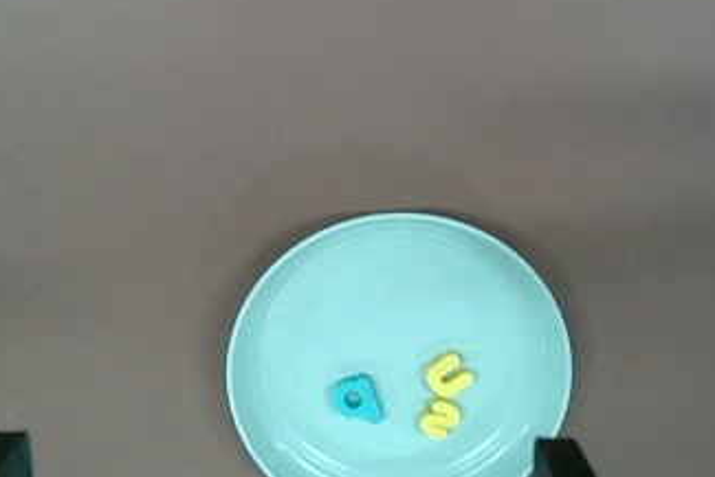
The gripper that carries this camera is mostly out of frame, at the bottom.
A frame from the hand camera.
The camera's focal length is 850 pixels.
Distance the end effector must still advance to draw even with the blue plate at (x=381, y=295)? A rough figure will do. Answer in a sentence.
The approach depth from the fingertips to the blue plate at (x=381, y=295) is about 33 cm.
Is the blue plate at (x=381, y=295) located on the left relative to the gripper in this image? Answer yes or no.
no
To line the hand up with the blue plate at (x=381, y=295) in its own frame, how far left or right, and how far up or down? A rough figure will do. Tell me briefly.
You'd move 3 cm right and 7 cm down.
